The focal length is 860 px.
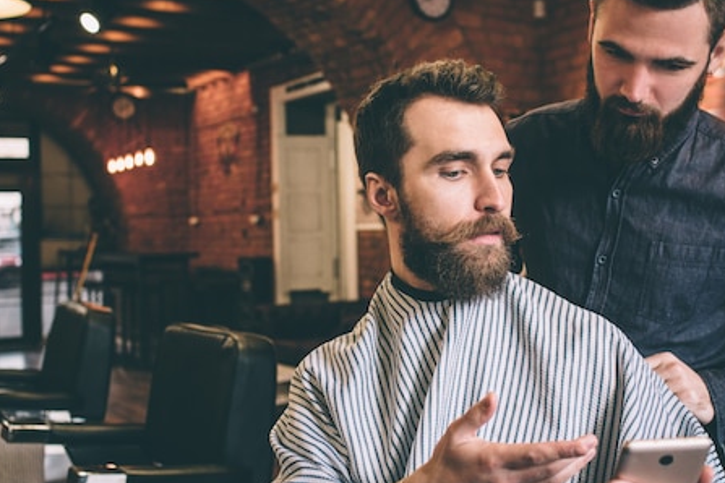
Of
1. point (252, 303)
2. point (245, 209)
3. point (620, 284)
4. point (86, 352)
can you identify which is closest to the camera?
point (620, 284)

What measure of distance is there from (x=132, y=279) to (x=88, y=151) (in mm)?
2841

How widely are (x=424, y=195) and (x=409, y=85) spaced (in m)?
0.20

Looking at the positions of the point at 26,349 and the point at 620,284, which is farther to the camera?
the point at 26,349

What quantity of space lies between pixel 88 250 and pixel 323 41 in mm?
5871

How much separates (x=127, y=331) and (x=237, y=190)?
1.94 meters

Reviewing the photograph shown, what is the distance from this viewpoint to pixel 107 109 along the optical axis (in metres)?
10.6

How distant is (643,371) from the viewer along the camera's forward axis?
47.9 inches

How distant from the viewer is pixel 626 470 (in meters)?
0.92

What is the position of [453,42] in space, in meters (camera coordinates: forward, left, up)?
(5.22, -0.56, 1.22)

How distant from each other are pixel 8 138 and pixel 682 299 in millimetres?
10524

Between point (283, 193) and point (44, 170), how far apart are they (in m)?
3.87

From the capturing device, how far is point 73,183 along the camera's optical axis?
11.0 metres

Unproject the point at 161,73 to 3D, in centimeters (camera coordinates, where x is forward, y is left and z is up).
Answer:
(974, 227, 190)

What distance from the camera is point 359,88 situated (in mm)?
5649

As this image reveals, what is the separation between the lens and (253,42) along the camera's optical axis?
816 cm

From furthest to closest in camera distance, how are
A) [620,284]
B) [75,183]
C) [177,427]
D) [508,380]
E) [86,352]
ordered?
[75,183] → [86,352] → [177,427] → [620,284] → [508,380]

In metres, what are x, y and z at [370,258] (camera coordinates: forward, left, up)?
(7.46, -0.07, -0.15)

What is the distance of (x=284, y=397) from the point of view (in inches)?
118

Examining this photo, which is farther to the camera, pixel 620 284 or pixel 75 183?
pixel 75 183

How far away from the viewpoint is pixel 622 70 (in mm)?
1393

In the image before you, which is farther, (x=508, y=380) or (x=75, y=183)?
(x=75, y=183)

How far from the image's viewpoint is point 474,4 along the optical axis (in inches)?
208
